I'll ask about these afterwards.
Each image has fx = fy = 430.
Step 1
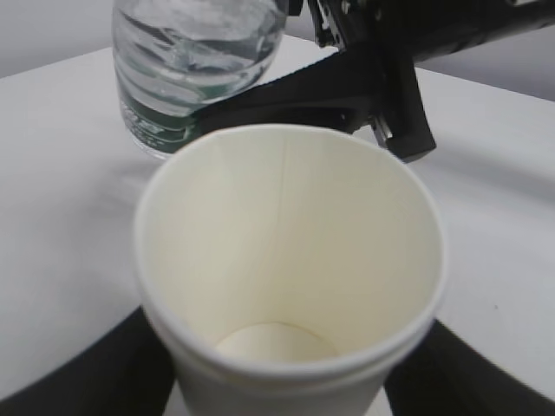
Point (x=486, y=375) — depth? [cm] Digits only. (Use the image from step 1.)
7.9
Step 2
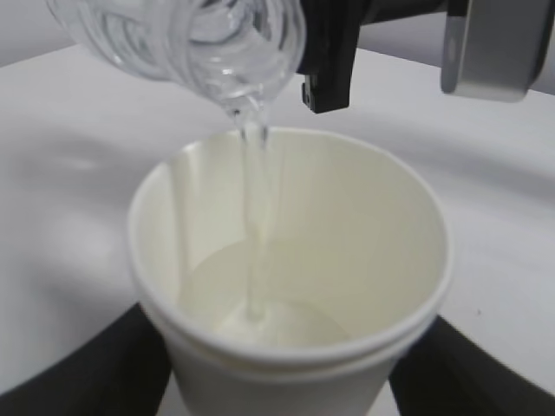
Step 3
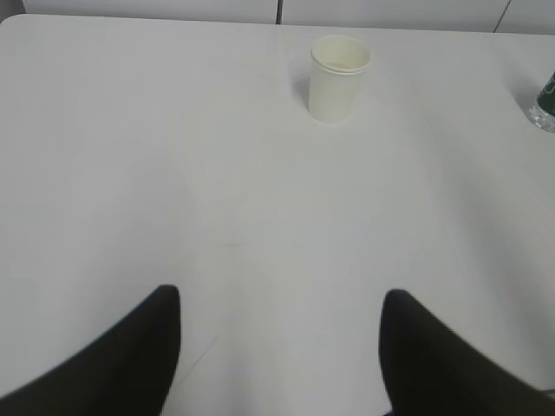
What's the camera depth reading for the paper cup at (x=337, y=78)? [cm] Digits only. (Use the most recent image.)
48.3
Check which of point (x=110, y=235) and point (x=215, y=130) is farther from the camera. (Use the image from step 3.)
point (x=215, y=130)
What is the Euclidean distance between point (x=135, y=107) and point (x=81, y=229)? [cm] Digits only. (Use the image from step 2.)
16.5
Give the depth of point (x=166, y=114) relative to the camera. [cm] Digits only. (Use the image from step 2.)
36.2
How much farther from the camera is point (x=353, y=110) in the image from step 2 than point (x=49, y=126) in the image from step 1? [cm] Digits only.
9.2
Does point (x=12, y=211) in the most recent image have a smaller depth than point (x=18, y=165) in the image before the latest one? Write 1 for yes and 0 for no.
0
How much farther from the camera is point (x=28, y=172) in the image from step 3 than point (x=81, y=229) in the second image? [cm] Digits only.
20.8
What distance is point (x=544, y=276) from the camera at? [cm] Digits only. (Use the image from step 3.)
41.4
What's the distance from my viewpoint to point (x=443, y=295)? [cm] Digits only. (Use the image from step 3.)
39.1
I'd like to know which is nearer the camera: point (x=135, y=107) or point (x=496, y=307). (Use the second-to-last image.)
point (x=496, y=307)
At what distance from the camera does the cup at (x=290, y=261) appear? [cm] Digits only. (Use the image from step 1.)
14.2
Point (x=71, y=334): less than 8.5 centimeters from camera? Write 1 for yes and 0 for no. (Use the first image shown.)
0
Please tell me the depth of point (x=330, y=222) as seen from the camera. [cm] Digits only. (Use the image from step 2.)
13.2
